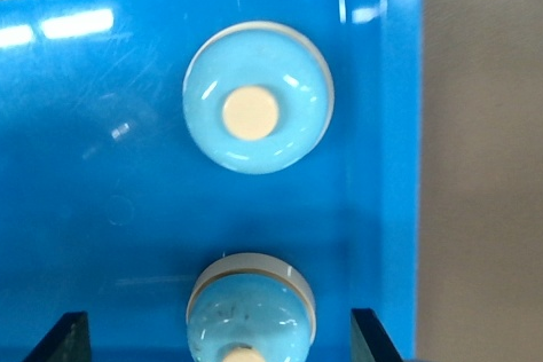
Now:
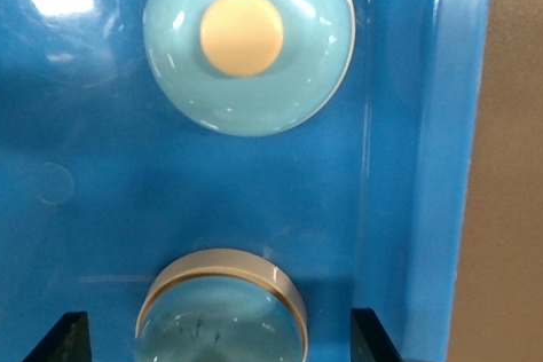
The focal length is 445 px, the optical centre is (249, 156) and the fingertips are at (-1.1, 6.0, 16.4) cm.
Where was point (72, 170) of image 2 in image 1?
[133, 199]
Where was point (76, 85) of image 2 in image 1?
[133, 139]
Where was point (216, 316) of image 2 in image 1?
[244, 302]
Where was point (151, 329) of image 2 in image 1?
[198, 315]
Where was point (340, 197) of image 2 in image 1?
[332, 209]
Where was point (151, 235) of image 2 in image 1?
[194, 244]
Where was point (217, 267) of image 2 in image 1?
[243, 267]
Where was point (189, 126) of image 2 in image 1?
[217, 164]
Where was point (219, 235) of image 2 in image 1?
[244, 242]
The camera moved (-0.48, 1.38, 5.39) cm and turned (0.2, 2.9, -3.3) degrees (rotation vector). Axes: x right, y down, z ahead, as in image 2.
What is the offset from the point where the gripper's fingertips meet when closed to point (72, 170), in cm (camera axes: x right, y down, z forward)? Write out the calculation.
Same point in image 1: (133, 199)
Lens distortion: small
Without the rotation = (133, 199) rotated by (-0.2, -2.9, 3.3) degrees = (106, 194)
Shift in x = 106 - 72 = 34 px
Pixels from centre = 106 - 249 = -143 px
Depth = (focal length * move right - pixels from centre * move ahead) / shift = (445 * (-0.48) - (-143) * 5.39) / 34 = (-213.6 - (-770.77)) / 34 = 557.17 / 34 = 16.4 cm
Right of the camera = (x - centre x) * depth / focal length = (72 - 249) * 16.4 / 445 = -6.5 cm
Down from the camera = (y - centre y) * depth / focal length = (170 - 156) * 16.4 / 445 = 0.5 cm
Offset = (right, down, depth) - fingertips = (-6.5, 0.5, 16.4) - (-1.1, 6.0, 16.4) = (-5.4, -5.5, 0.0) cm
Between the fingers? no
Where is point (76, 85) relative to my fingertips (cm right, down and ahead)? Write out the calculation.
Same point in image 1: (133, 139)
Lens distortion: small
Without the rotation = (133, 139) rotated by (-0.2, -2.9, 3.3) degrees = (110, 133)
Shift in y = 133 - 85 = 48 px
Pixels from centre = 133 - 156 = -23 px
Depth = (focal length * move down - pixels from centre * move ahead) / shift = (445 * 1.38 - (-23) * 5.39) / 48 = (614.1 - (-123.97)) / 48 = 738.07 / 48 = 15.4 cm
Right of the camera = (x - centre x) * depth / focal length = (76 - 249) * 15.4 / 445 = -6.0 cm
Down from the camera = (y - centre y) * depth / focal length = (85 - 156) * 15.4 / 445 = -2.5 cm
Offset = (right, down, depth) - fingertips = (-6.0, -2.5, 15.4) - (-1.1, 6.0, 16.4) = (-4.9, -8.5, -1.0) cm
Between the fingers? no
